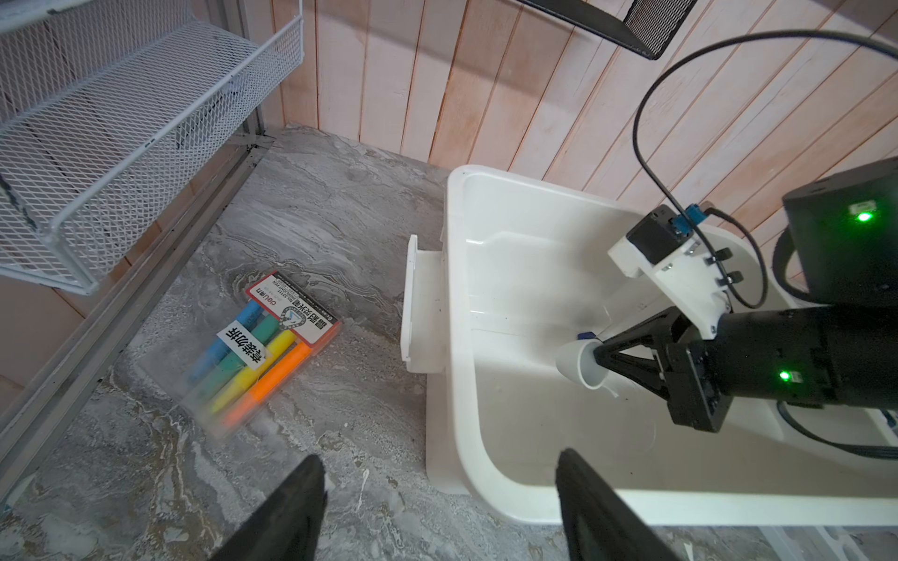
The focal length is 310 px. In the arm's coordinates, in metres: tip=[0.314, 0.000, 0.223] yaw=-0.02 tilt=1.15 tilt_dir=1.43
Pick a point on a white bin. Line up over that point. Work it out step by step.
White bin: pixel (522, 283)
Spot straight below the gripper: (373, 525)
Offset right in the image ≈ 0.141 m
Offset up in the image ≈ 0.211 m
Image right, in the arm's axes = (cos(yaw), sin(yaw)) = (cos(-0.02), sin(-0.02)) = (1.000, -0.020)
Image up, in the arm's axes = (-sin(yaw), cos(yaw)) = (0.020, 1.000)
Move = offset right × image right + offset up × image up = 0.141 × (1.000, -0.020) + 0.211 × (0.020, 1.000) = (0.145, 0.208) m
New position = tip + move = (0.314, 0.000) + (0.145, 0.208) = (0.459, 0.208) m
Length of the move = √(0.145² + 0.208²) = 0.254 m
Lined up before moving (within 0.02 m)? 0.254 ≥ 0.02, so no
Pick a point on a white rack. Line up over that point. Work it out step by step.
White rack: pixel (79, 68)
Spot straight below the gripper: (373, 525)
Offset right in the image ≈ -0.272 m
Offset up in the image ≈ 0.266 m
Image right, in the arm's axes = (cos(yaw), sin(yaw)) = (cos(-0.02), sin(-0.02)) = (1.000, -0.020)
Image up, in the arm's axes = (-sin(yaw), cos(yaw)) = (0.020, 1.000)
Move = offset right × image right + offset up × image up = -0.272 × (1.000, -0.020) + 0.266 × (0.020, 1.000) = (-0.267, 0.271) m
New position = tip + move = (0.314, 0.000) + (-0.267, 0.271) = (0.047, 0.271) m
Length of the move = √((-0.267)² + 0.271²) = 0.380 m
Lined up before moving (within 0.02 m)? 0.380 ≥ 0.02, so no
